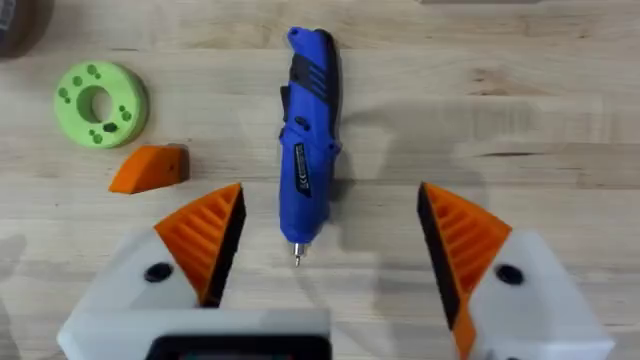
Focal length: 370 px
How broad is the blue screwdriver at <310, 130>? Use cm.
about 5.6 cm

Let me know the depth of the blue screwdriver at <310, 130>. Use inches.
about 13.2 in

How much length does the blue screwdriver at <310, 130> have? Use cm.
about 20.0 cm

